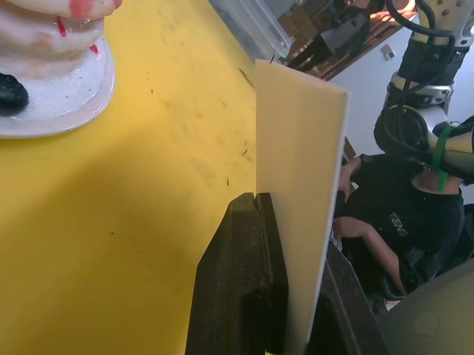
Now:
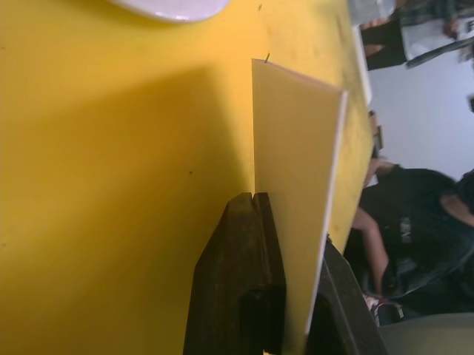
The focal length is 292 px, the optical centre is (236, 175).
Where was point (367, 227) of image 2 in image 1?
[365, 232]
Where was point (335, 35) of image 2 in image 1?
[242, 85]
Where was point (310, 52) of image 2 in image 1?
[217, 107]
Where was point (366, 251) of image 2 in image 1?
[373, 257]
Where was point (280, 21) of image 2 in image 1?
[176, 94]
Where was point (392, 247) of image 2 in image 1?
[393, 243]
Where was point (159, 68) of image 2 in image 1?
[68, 165]
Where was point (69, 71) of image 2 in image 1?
out of view
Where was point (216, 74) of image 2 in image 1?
[122, 153]
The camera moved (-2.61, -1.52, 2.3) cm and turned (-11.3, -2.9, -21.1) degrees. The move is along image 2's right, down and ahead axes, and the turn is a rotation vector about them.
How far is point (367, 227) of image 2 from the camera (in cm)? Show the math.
Same point in image 1: (365, 232)
Lens distortion: small
With the camera's turn undone = (365, 232) rotated by (11.3, 2.9, 21.1) degrees = (359, 220)
Disparity in x = 359 - 367 = -8 px, too small to triangulate
Depth: about 94.8 cm
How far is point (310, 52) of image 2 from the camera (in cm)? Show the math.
Same point in image 1: (217, 107)
Lens distortion: small
With the camera's turn undone = (217, 107) rotated by (11.3, 2.9, 21.1) degrees = (269, 44)
Disparity in x = 269 - 310 = -41 px
Pixels from centre = 269 - 236 = 33 px
Depth = (focal length * move right - pixels from centre * move ahead) / disparity = (292 * (-2.61) - 33 * 2.3) / (-41) = (-762.12 - 75.9) / (-41) = -838.02 / (-41) = 20.4 cm
